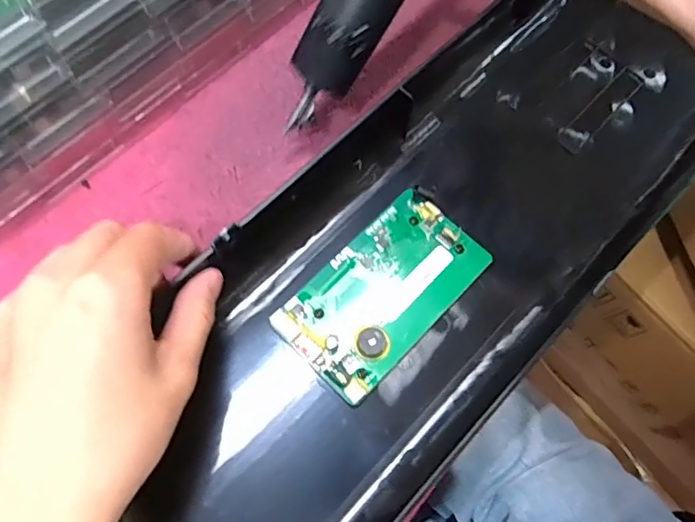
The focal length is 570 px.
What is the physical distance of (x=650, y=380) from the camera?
0.638 meters

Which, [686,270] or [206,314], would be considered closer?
[206,314]

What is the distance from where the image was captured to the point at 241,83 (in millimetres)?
347

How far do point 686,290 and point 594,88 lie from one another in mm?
323

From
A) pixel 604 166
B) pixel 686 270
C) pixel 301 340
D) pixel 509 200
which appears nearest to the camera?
pixel 301 340

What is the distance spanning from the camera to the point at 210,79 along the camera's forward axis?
0.347m

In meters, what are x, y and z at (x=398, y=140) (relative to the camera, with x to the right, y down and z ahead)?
(0.029, -0.069, 0.325)

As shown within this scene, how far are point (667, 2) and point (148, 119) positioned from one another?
0.268 metres

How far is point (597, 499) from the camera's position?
426 millimetres

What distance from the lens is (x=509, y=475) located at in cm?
43.5

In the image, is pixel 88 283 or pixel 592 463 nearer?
pixel 88 283

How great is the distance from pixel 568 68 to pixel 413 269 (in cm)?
18.1

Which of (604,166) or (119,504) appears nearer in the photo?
(119,504)

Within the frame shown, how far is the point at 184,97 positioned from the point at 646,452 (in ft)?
2.424

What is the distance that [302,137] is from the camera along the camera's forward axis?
13.11 inches

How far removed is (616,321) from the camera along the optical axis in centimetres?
62.4

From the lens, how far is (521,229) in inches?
15.95

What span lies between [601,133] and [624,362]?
393 millimetres

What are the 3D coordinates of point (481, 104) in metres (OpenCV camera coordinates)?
(0.095, -0.110, 0.399)

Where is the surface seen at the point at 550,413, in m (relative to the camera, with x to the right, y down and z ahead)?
(0.171, 0.129, 0.477)

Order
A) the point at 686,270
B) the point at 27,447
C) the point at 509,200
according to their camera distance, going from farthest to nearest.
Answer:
the point at 686,270
the point at 509,200
the point at 27,447

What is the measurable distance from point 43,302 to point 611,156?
0.328 metres

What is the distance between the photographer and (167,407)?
0.217m
